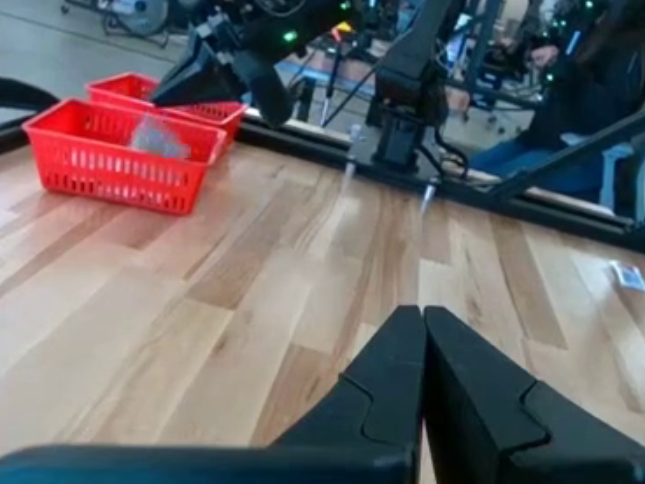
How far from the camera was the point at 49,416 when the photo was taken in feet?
0.980

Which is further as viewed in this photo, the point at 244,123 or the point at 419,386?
the point at 244,123

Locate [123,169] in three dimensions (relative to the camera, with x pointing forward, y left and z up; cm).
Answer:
(51.0, 17.1, 6.3)

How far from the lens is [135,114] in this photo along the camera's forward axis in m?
0.611

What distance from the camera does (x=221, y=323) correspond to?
0.396 metres

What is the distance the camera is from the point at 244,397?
337 mm

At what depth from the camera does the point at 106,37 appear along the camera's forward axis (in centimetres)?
417.1

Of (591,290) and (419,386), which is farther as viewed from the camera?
(591,290)

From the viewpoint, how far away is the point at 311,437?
0.193 ft

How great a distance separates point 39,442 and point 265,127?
59.4cm

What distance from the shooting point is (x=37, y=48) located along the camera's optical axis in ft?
12.080

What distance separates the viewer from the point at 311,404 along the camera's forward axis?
0.343 meters

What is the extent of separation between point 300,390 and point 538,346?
0.216 metres

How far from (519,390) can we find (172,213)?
0.492 metres

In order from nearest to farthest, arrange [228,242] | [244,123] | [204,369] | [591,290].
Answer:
1. [204,369]
2. [228,242]
3. [591,290]
4. [244,123]

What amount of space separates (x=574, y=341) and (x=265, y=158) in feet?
1.415

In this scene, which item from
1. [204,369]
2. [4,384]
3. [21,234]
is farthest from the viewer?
[21,234]

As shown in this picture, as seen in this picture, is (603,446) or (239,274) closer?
(603,446)

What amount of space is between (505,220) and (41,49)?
3724 millimetres

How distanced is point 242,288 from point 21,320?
147mm

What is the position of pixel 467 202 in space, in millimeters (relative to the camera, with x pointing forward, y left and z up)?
(743, -193, 53)

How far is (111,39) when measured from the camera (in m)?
4.146

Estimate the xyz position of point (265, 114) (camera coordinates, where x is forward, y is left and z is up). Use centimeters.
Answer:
(48.2, 4.6, 10.6)
